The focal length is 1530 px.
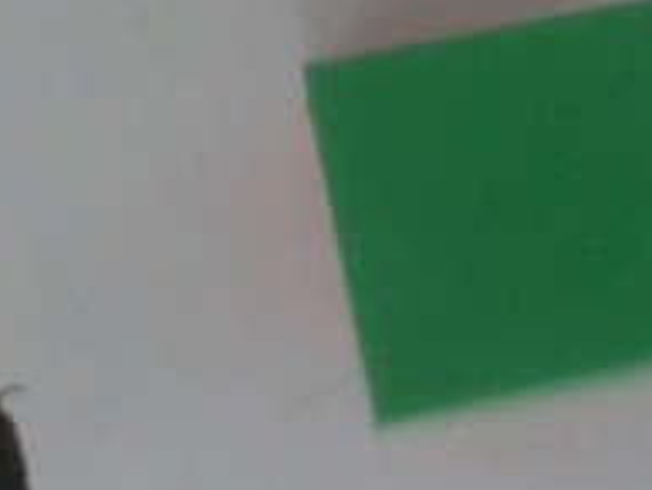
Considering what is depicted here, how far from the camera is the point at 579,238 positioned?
19.8cm

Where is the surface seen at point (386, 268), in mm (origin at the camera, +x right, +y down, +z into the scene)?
(8, 3, 199)

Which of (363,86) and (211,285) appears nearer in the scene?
(363,86)

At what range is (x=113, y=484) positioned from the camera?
306 millimetres

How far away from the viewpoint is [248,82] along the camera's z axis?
11.75 inches

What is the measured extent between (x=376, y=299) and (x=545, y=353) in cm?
2.3

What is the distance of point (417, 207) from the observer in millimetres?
198

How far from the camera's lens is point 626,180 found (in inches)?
7.75

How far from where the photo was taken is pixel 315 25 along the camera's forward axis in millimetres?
297

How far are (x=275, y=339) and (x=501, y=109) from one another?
0.382 ft

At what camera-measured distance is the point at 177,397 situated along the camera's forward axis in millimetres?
304

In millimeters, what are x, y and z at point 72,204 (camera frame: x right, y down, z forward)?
(-49, -8, 302)

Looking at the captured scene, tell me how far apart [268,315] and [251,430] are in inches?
0.88

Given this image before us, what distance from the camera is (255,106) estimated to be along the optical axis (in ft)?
0.98

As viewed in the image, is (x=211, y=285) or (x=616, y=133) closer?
(x=616, y=133)

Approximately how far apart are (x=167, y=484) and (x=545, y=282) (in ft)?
0.42

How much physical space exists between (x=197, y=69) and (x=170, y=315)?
0.158 feet

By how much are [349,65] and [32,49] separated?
0.391 feet

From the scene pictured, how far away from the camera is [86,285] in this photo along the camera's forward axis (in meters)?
0.30

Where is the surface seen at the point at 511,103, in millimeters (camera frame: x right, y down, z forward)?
(24, -18, 196)
